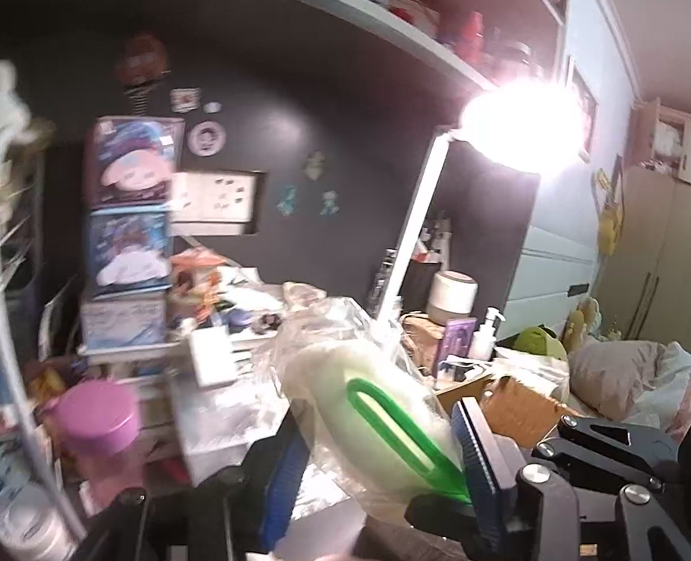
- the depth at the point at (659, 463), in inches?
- 3.8 in
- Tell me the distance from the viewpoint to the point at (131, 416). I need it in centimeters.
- 21.8 cm
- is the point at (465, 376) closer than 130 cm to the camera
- yes
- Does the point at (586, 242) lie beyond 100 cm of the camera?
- yes
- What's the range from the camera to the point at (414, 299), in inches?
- 28.7 in
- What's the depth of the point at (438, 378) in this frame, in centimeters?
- 59.0 cm
